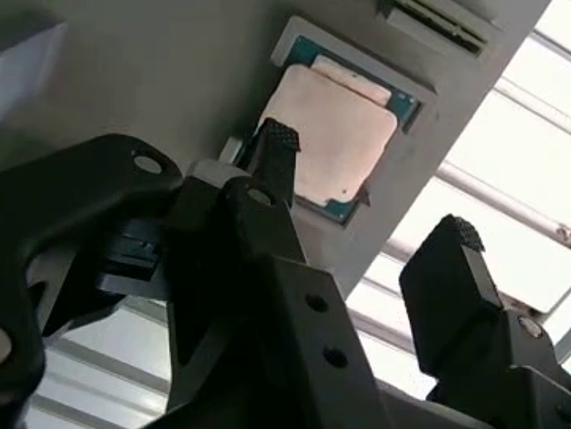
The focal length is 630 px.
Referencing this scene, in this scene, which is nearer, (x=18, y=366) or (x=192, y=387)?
(x=18, y=366)

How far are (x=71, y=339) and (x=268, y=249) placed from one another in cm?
22.2

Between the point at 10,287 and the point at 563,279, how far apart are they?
0.798 feet

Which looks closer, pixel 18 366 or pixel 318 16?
pixel 18 366

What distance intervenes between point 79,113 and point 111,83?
17mm

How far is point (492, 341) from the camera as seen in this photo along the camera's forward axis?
4.77 inches

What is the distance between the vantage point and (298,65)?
209 millimetres

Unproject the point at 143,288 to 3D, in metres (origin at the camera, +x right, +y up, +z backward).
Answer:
(-0.025, -0.013, -0.112)

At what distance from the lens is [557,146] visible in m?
0.238

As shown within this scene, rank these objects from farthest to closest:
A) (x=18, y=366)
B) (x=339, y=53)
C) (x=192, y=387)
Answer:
(x=339, y=53) > (x=192, y=387) > (x=18, y=366)

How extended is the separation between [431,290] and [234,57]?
0.116 m

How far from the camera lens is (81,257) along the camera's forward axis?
0.105 m

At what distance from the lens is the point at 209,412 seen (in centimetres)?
7.7

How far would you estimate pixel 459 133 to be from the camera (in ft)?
0.758

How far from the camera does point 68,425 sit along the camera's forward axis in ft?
1.048

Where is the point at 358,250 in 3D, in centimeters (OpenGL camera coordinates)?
(3.0, -1.5, -25.5)

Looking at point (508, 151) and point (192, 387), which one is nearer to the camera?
point (192, 387)

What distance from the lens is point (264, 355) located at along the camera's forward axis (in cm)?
8.4

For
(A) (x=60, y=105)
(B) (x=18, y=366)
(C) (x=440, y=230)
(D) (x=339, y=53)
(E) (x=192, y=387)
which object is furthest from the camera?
(A) (x=60, y=105)

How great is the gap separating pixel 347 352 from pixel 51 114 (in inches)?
7.46

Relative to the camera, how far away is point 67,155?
0.344ft

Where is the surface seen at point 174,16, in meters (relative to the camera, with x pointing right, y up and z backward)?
(-0.038, 0.068, -0.219)

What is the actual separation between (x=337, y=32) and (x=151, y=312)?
149 mm
